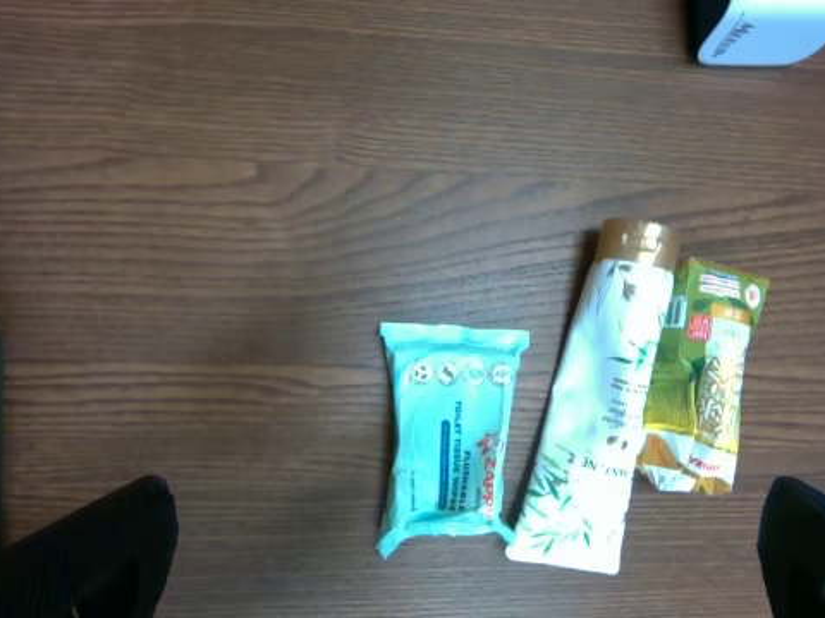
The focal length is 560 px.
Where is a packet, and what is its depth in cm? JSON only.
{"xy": [452, 363], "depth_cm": 31.9}
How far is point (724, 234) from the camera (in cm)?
37.8
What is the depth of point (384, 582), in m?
0.33
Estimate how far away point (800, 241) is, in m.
0.39
